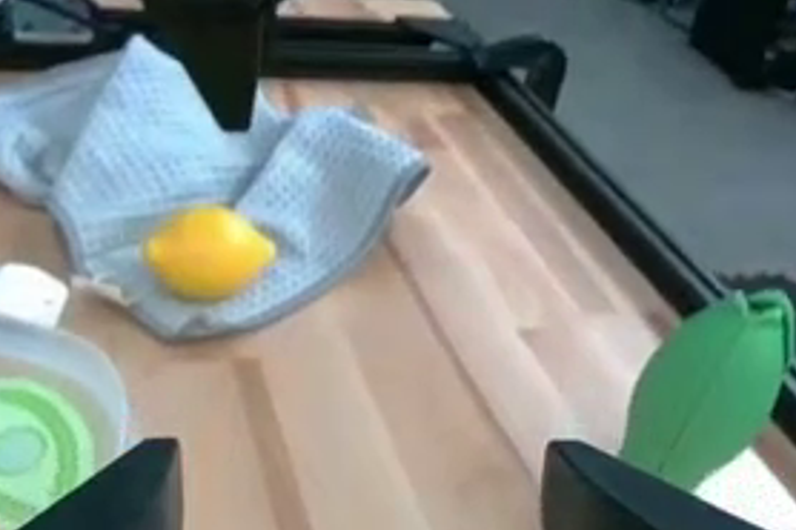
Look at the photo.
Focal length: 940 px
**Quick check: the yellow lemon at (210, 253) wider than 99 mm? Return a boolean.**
false

